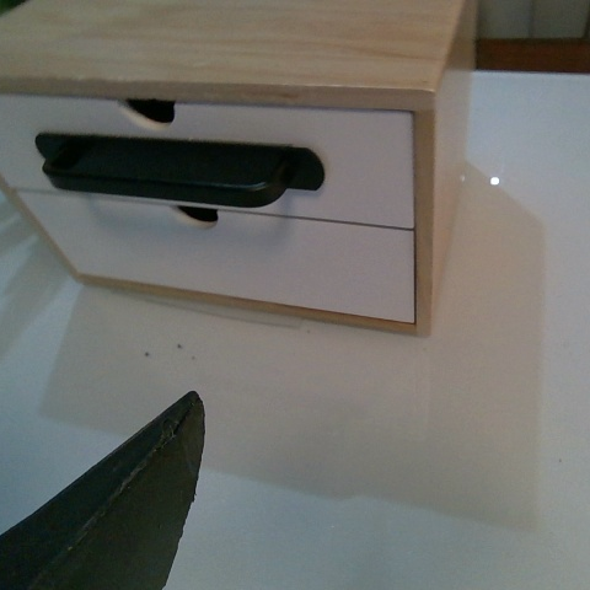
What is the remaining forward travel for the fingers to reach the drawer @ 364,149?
The drawer @ 364,149 is 205 mm ahead.
